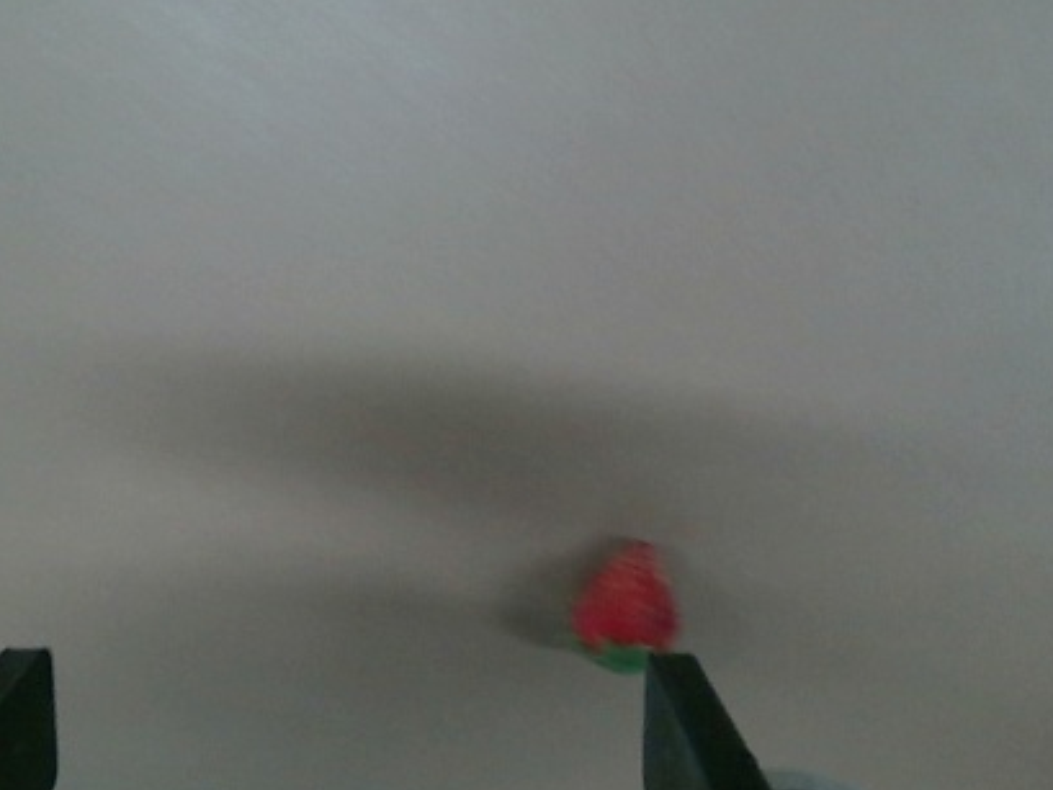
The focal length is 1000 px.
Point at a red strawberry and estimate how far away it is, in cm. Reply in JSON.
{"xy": [626, 618], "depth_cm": 29.2}
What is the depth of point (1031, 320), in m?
0.297
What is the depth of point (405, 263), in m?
0.293
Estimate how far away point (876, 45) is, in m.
0.287
